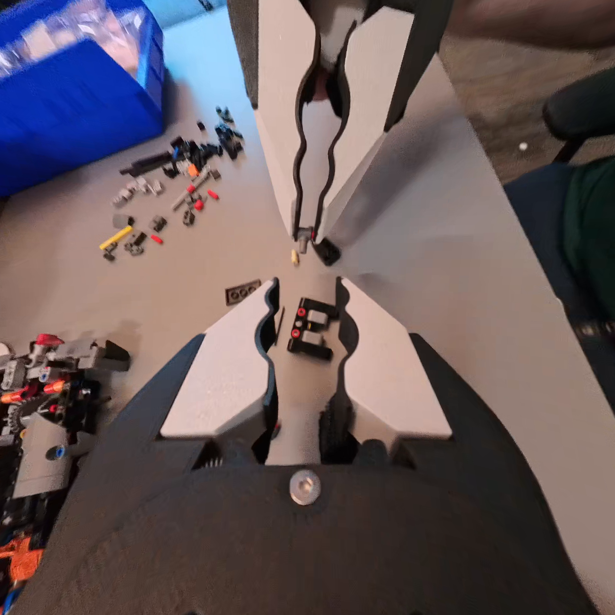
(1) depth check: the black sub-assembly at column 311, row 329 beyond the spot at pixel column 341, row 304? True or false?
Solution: true
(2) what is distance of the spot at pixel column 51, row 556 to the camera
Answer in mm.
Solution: around 44 mm
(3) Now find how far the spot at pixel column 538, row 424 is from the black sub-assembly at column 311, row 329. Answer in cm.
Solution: around 14.4 cm
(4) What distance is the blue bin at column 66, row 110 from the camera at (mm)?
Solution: around 290 mm
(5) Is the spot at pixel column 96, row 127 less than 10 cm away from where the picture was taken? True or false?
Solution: false
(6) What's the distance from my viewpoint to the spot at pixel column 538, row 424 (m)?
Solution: around 0.145 m
